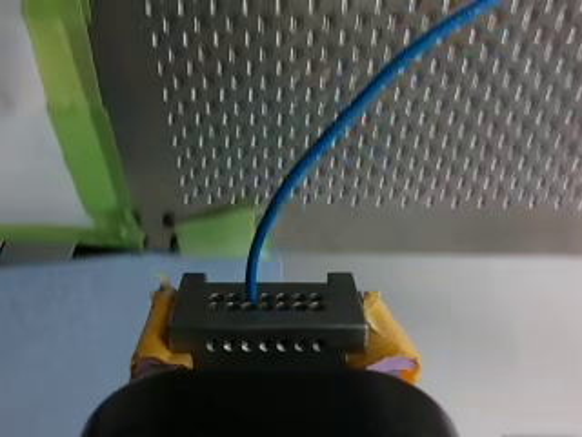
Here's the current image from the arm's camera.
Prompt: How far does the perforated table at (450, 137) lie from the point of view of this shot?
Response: 41.0cm

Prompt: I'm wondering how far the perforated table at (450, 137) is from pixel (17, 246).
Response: 41.8cm

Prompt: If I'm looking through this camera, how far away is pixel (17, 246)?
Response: 53.5cm

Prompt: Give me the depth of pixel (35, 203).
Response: 46.8cm

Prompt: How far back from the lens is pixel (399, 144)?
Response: 41.5cm

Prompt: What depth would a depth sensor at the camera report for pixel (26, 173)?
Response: 44.2cm

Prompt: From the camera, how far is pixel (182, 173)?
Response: 43.8cm

